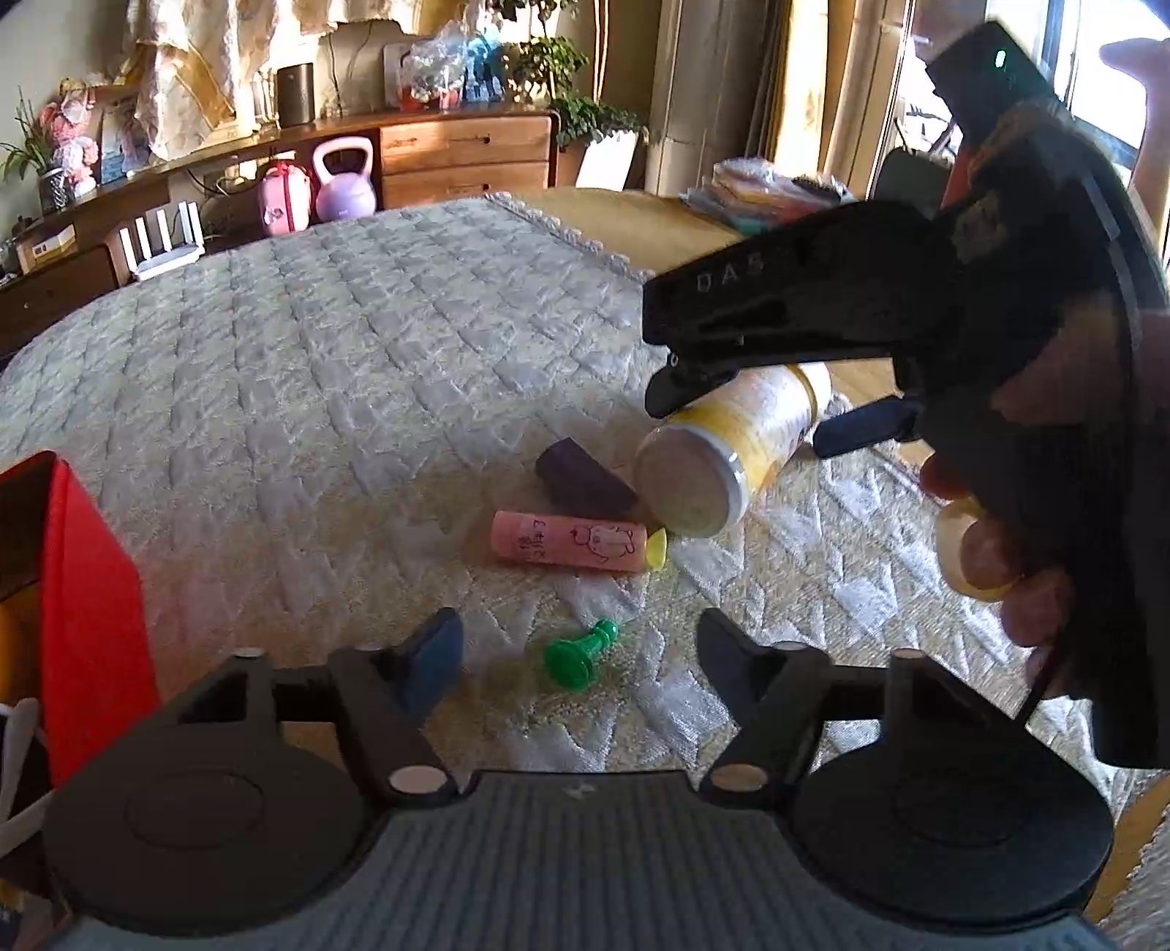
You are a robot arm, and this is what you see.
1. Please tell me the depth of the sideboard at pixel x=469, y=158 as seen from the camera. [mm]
1330 mm
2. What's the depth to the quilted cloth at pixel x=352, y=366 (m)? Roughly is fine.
0.27 m
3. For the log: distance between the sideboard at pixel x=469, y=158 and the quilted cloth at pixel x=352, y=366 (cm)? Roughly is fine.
138 cm
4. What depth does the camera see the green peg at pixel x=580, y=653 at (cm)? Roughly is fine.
15 cm
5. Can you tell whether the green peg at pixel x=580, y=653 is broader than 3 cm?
nope
